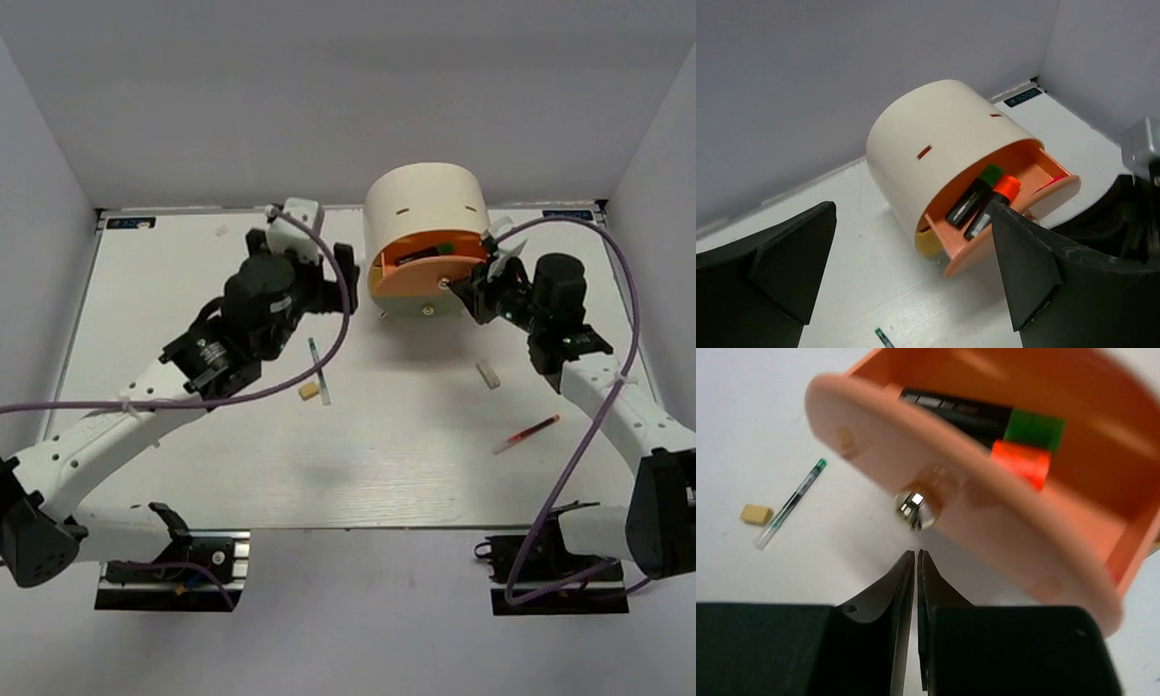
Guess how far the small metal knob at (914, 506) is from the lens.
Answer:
~0.131 metres.
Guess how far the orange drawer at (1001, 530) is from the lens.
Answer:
~0.114 metres.
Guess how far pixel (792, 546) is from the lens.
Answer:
~0.350 metres.
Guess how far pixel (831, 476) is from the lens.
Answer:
~0.388 metres.
